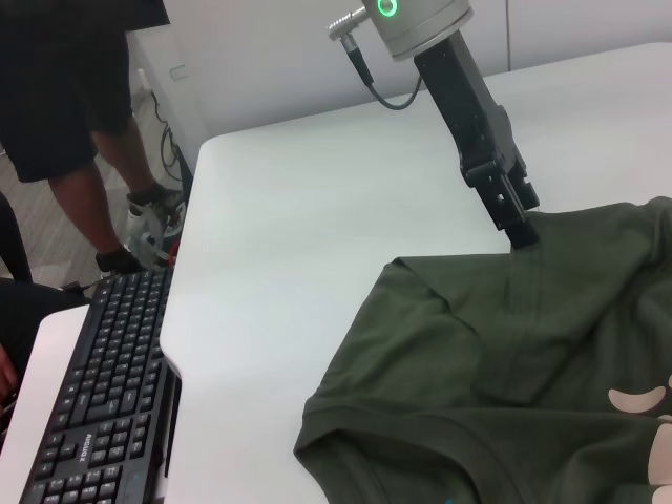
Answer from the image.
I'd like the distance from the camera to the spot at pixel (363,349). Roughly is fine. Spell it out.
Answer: Forty-three centimetres
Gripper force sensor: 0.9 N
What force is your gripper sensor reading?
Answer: 0.9 N
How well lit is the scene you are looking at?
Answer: Brightly and fairly evenly lit
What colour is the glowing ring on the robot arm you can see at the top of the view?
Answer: Green
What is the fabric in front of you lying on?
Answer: It is lying on a smooth white tabletop.
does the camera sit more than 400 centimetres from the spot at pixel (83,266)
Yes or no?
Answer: No
